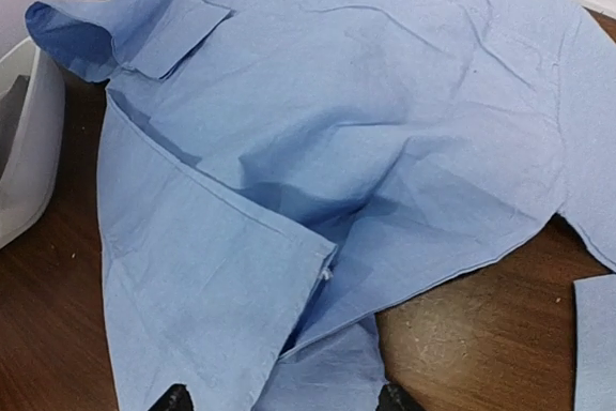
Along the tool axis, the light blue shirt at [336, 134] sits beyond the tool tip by 0.149 m.
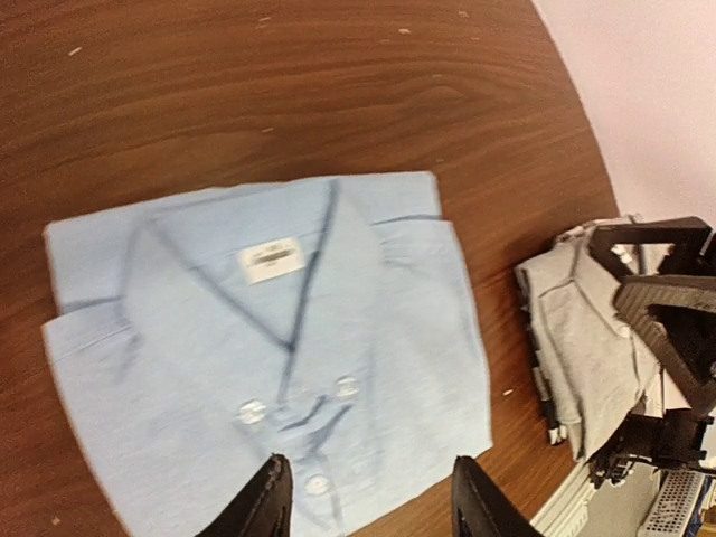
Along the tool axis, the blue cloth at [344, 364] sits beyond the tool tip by 0.118 m.
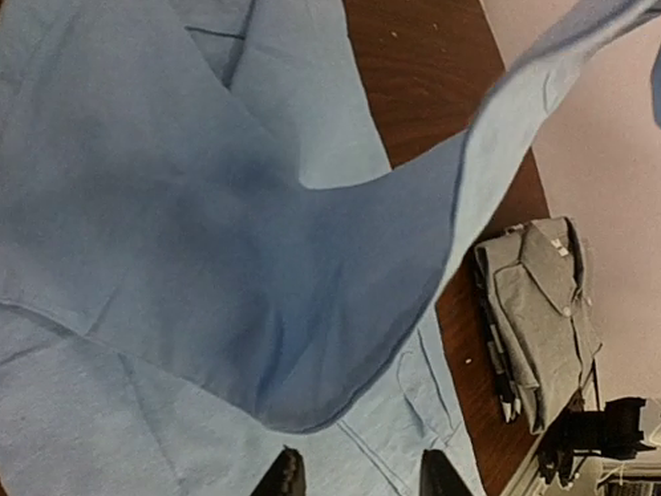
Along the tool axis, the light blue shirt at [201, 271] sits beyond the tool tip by 0.148 m.
